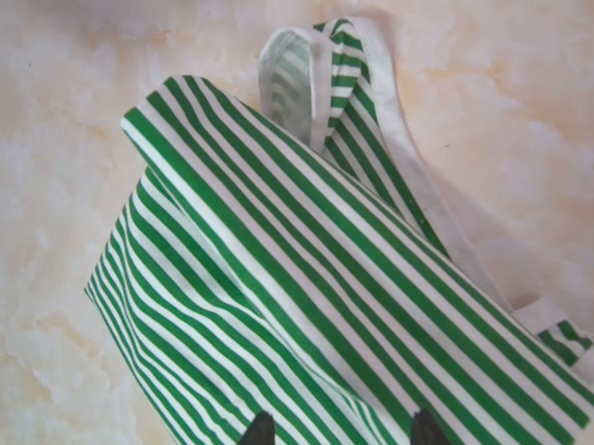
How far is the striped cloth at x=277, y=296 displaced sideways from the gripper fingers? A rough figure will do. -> Left 2 cm
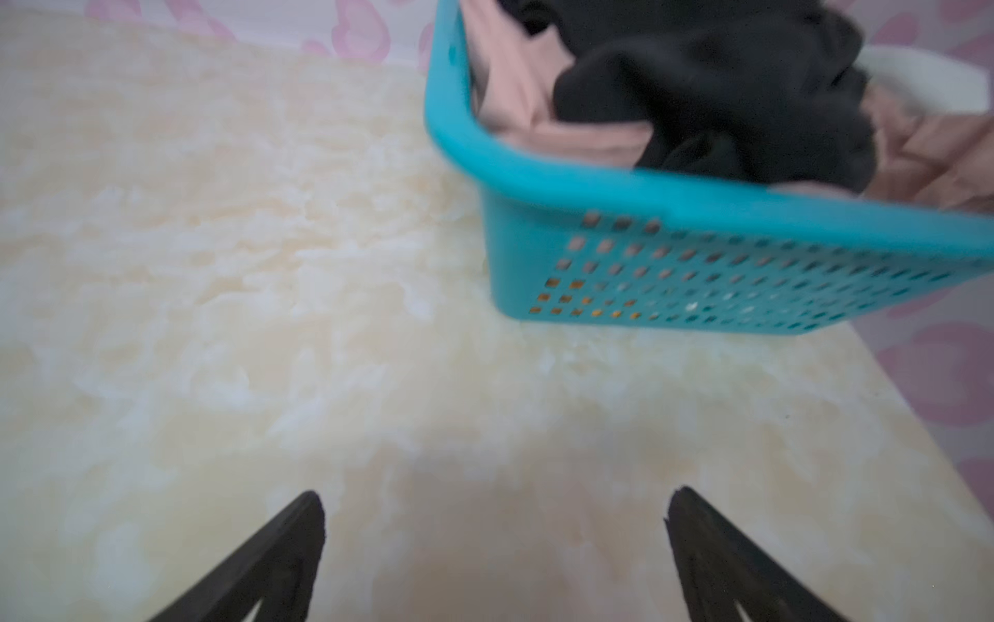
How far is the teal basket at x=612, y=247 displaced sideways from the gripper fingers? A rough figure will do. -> Right 4 cm
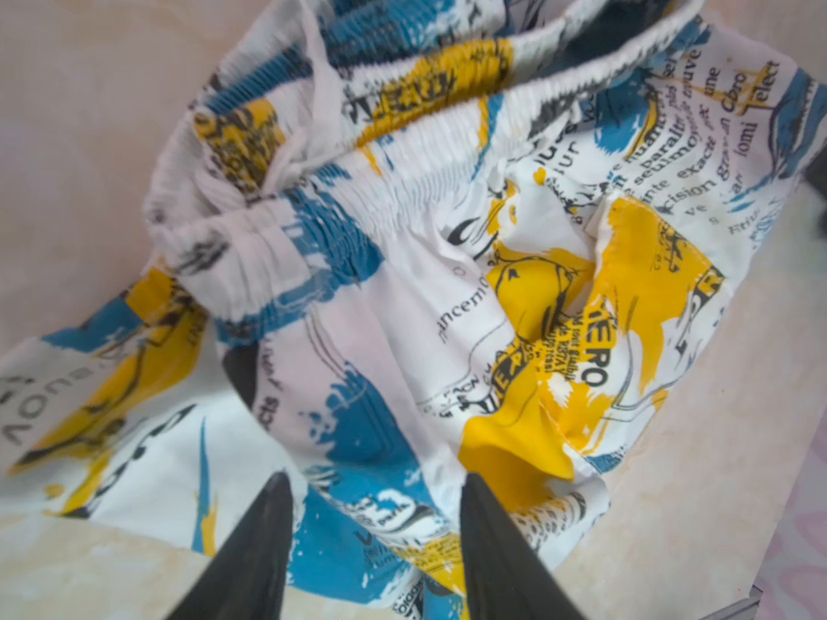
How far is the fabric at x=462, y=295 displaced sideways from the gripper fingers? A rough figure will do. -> Right 3 cm
